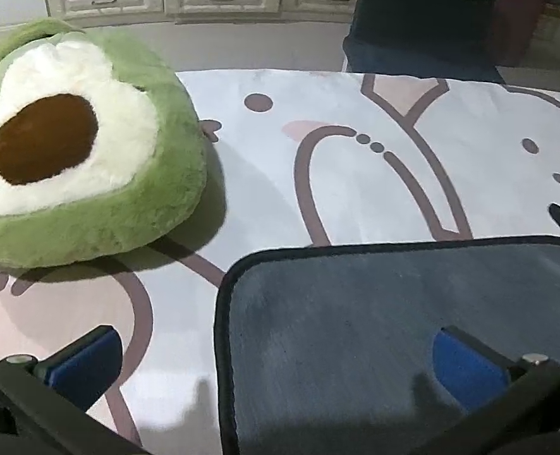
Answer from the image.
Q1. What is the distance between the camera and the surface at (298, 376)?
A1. 253 mm

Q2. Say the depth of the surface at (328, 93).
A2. 421 mm

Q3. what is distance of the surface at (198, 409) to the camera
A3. 247 mm

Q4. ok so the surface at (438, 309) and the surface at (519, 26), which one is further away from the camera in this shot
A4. The surface at (519, 26)

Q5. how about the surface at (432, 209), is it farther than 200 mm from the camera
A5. Yes

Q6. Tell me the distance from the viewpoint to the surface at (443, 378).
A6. 133 mm

